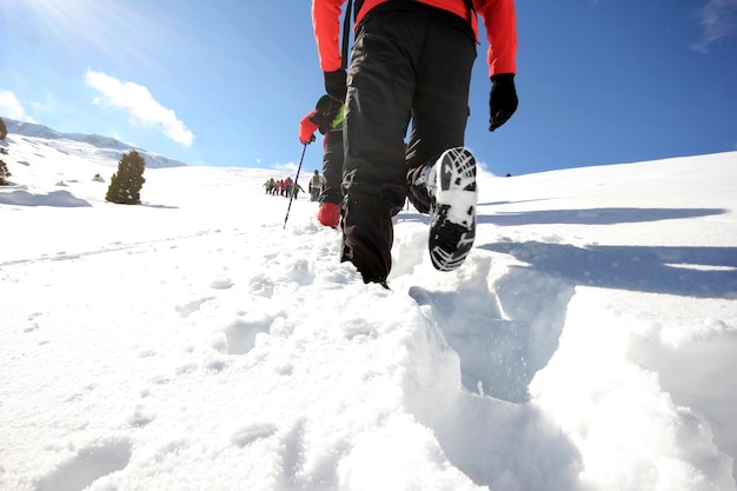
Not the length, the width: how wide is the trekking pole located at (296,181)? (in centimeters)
2.4cm

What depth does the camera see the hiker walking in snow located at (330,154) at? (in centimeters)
378.1cm

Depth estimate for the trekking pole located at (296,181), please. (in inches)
172.9in

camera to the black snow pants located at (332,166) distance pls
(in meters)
3.737m

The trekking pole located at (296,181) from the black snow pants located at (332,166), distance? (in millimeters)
785mm

